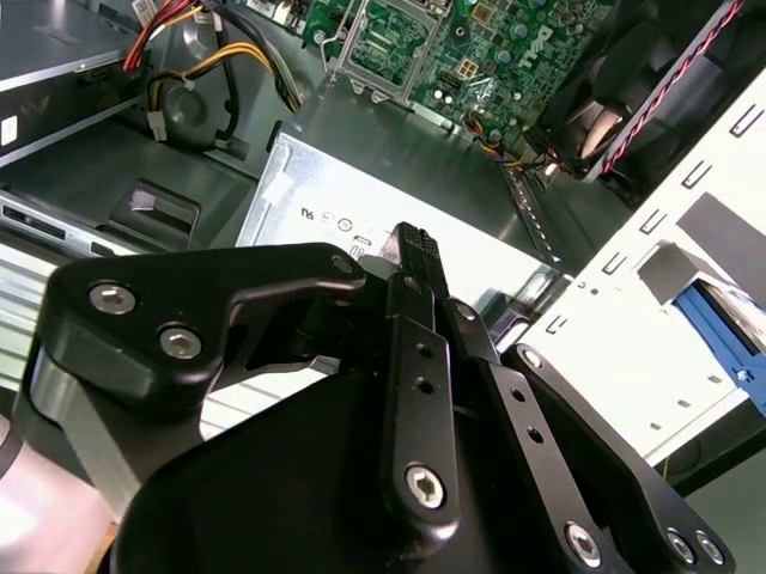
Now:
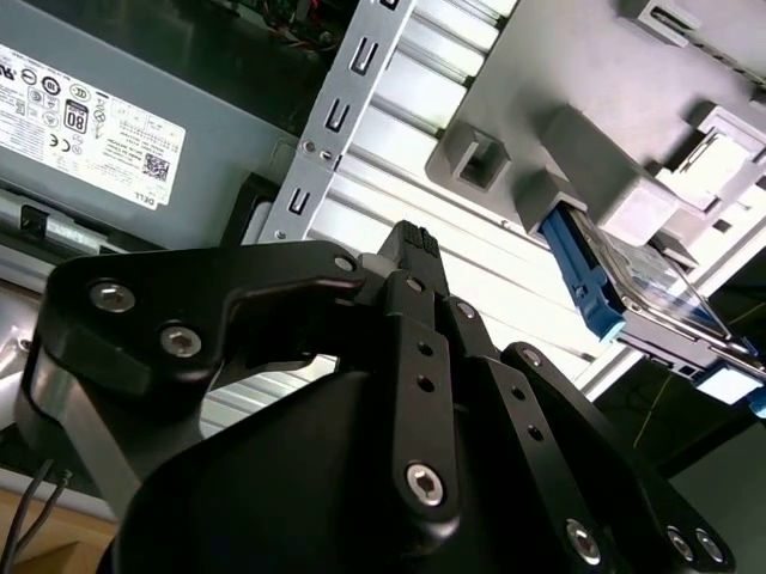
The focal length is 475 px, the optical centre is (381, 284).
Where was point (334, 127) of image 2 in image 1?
[608, 271]
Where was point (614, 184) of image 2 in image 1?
out of view
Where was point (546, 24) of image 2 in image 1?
hidden
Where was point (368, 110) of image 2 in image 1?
hidden
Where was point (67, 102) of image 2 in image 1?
[355, 237]
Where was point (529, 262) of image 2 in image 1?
[643, 322]
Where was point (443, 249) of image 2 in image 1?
hidden
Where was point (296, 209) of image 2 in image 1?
[551, 331]
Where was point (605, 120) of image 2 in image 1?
[736, 204]
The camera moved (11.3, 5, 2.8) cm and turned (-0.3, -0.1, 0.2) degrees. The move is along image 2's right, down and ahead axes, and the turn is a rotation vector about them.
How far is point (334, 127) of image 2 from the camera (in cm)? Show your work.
In image 1: (608, 271)
Lens distortion: small
With the camera's turn undone = (608, 271) rotated by (0.3, 0.1, -0.2) degrees = (609, 268)
Shift in x = 609 - 334 = 275 px
Pixels from centre = 609 - 381 = 228 px
Depth = (focal length * move right - pixels from centre * move ahead) / shift = (475 * 11.3 - 228 * 2.8) / 275 = (5367.5 - 638.4) / 275 = 4729.1 / 275 = 17.2 cm
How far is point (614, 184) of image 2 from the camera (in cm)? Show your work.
In image 1: out of view, so can't triangulate
Estimated depth ~ 21.8 cm
